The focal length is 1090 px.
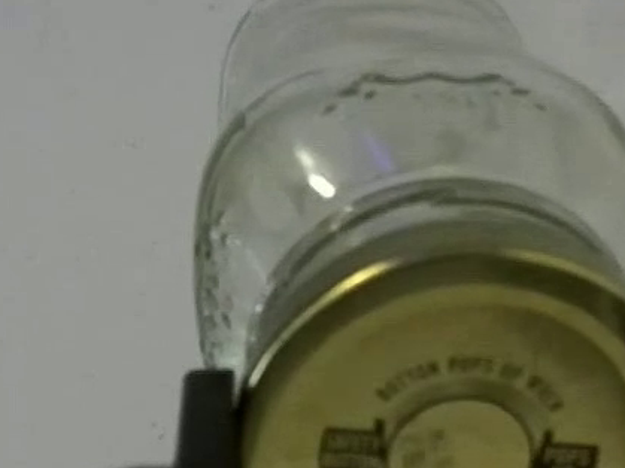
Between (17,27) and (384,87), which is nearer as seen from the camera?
(384,87)

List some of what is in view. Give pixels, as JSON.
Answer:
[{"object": "clear bottle", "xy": [428, 127]}]

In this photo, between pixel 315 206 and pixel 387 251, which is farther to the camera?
pixel 315 206

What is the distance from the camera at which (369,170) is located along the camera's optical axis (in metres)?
0.171

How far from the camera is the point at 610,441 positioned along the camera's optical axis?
0.504ft

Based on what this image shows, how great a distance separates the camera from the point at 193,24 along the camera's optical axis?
1.024 ft

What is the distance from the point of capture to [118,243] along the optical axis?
33.5 cm

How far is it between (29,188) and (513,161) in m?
0.195

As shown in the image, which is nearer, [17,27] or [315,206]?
[315,206]

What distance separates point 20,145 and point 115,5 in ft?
0.167

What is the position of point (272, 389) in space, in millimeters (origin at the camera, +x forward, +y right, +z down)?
(148, -6, 21)

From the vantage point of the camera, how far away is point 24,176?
1.074ft

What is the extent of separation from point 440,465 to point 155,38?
0.635 feet

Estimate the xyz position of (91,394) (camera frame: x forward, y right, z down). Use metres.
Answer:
(0.353, -0.072, 0.053)

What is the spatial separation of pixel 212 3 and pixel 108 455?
0.153 metres

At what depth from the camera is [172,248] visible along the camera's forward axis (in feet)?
1.103

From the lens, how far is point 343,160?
0.574ft

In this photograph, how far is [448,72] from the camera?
184mm
